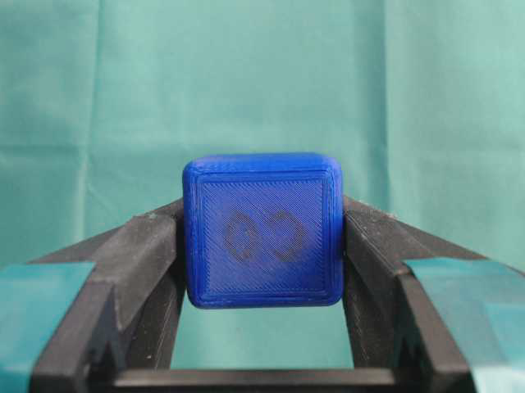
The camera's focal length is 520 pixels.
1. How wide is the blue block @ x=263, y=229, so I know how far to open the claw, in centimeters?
About 4.3 cm
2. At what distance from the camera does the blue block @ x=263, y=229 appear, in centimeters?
About 14.2 cm
